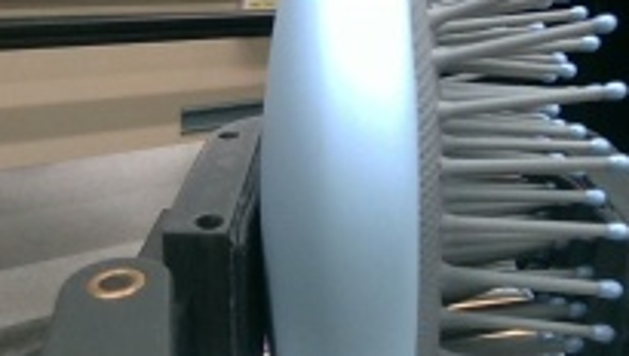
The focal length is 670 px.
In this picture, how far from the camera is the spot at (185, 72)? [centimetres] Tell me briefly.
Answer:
Approximately 144.3 cm.
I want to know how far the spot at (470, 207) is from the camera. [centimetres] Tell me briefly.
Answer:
9.8 cm, roughly.
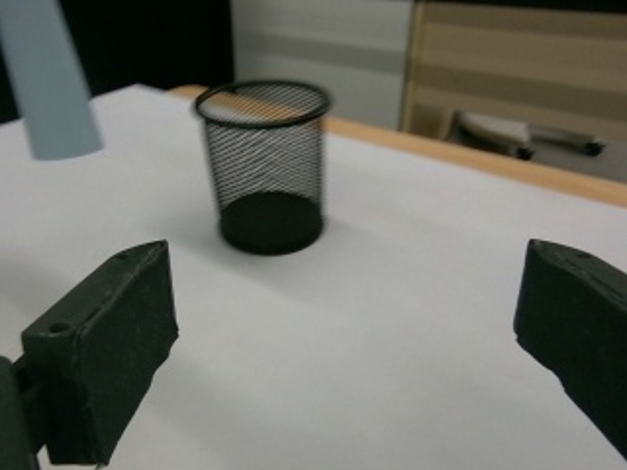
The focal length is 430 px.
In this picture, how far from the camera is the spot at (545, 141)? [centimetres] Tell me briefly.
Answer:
Approximately 195.0 cm.
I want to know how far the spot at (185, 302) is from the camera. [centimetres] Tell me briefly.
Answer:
26.2 cm, roughly.
